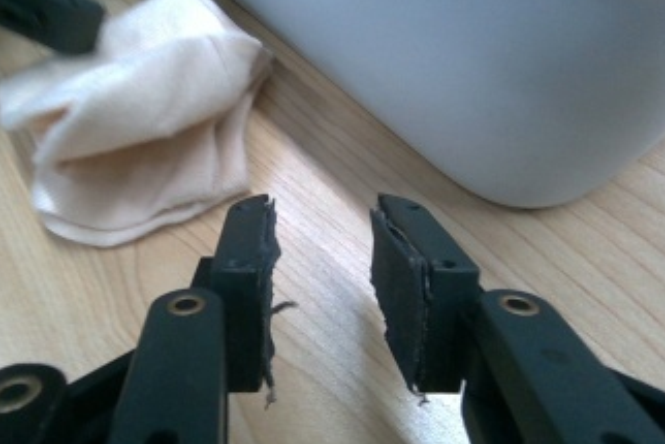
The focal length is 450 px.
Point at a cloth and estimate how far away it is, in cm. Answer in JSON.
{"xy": [131, 110], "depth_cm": 13.5}
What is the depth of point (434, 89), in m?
0.119
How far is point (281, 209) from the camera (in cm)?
14.6
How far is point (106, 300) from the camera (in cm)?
13.6
